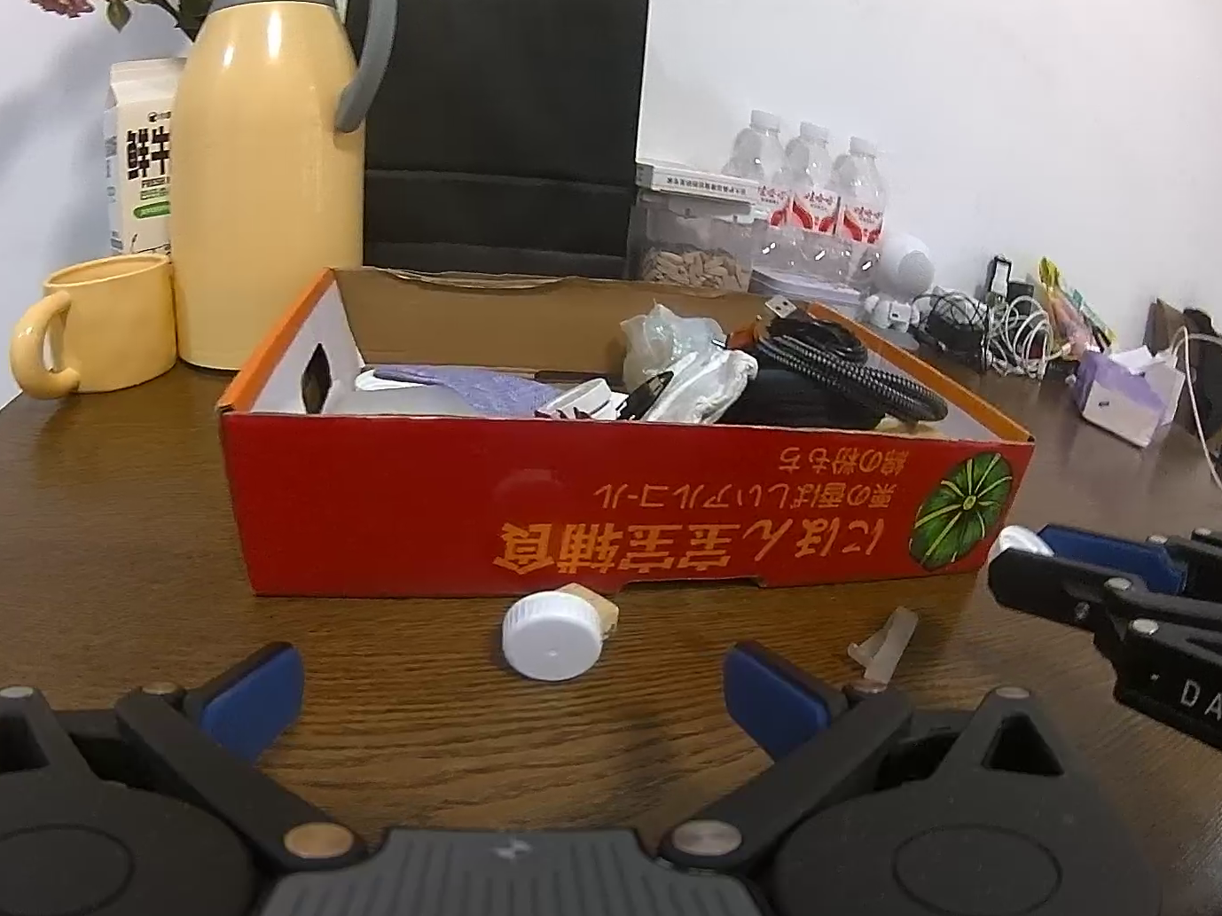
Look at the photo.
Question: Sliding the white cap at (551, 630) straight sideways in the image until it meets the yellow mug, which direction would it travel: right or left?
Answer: left

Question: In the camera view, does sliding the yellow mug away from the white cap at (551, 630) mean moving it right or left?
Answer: left

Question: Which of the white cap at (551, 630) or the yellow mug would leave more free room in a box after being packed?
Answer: the white cap

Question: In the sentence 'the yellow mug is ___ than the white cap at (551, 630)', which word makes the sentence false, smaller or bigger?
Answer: smaller

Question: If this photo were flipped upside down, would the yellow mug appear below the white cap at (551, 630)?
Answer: yes

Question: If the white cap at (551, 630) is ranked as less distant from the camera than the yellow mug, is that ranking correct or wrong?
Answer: correct

